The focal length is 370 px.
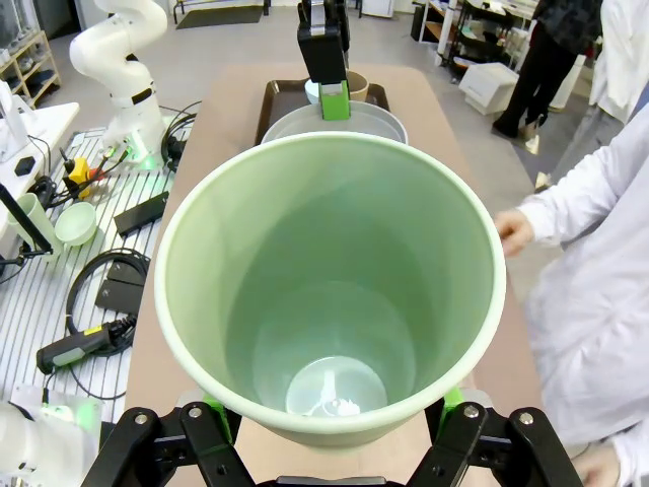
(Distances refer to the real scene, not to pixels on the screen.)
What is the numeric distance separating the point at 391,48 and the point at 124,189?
296.0 centimetres

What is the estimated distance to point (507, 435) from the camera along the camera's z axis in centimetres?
8.7

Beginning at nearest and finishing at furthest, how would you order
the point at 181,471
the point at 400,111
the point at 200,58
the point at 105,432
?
the point at 181,471
the point at 105,432
the point at 400,111
the point at 200,58

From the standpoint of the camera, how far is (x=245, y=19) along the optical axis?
3.285m

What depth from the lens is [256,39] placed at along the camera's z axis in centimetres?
297.3

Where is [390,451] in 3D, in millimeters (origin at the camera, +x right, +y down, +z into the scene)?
(81, 246, 406)

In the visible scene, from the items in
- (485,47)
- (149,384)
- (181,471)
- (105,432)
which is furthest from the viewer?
(485,47)

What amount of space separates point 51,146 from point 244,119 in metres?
0.650

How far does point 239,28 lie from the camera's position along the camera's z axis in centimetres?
313.3

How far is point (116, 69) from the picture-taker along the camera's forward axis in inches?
26.10

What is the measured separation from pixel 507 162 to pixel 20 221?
8.071 ft

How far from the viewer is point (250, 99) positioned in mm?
822

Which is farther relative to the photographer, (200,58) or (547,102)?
(200,58)

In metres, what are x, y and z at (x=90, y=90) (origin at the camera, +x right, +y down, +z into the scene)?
(-2.029, -1.406, 2.498)

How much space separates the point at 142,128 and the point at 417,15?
3250mm

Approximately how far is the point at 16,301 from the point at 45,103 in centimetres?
293.9

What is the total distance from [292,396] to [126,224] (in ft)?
2.417

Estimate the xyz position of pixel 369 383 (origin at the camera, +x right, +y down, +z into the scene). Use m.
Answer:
(0.023, 0.068, 0.184)

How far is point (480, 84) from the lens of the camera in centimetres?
230.2

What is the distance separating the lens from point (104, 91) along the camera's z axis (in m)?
2.467

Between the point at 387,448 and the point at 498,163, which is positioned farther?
the point at 498,163

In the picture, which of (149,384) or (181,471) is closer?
(181,471)

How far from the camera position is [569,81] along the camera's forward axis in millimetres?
2506
